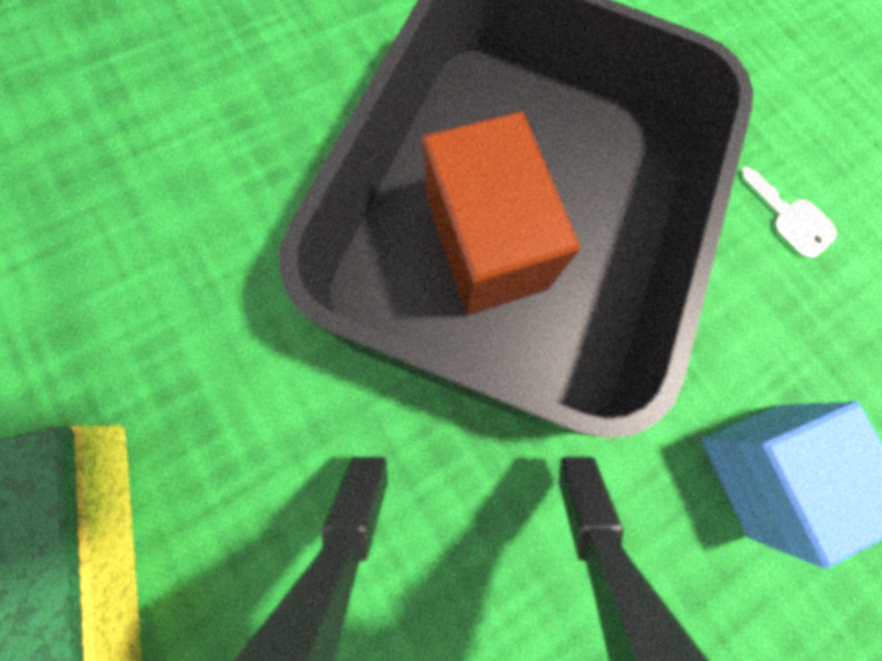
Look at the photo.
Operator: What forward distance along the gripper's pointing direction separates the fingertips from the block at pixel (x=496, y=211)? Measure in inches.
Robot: approx. 0.5 inches
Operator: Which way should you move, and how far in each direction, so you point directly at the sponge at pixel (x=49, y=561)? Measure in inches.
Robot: 4.1 inches left, then 0.2 inches down
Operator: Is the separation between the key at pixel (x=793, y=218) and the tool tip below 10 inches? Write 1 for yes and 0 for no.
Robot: 1
